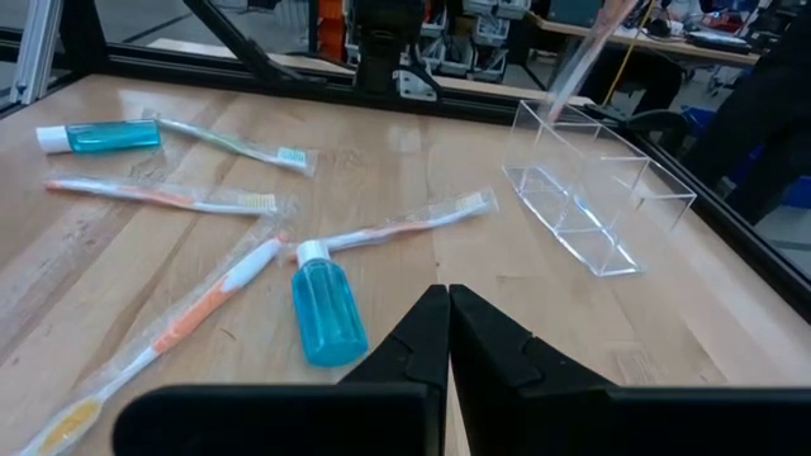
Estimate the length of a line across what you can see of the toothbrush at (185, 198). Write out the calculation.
Actual size ≈ 18.1 cm
Opposite edges: (44, 185), (275, 207)
Size in pixels = √((275 − 44)² + (207 − 185)²) = 232 px
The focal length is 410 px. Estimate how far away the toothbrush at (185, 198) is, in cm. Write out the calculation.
Distance from the camera = focal length × actual size ÷ size in pixels = 410 × 18.1 ÷ 232 = 32.0 cm
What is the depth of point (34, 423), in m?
0.19
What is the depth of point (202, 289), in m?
0.25
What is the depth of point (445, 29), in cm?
193.7
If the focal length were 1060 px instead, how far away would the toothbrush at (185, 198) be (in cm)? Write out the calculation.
Distance from the camera = focal length × actual size ÷ size in pixels = 1060 × 18.1 ÷ 232 = 82.7 cm
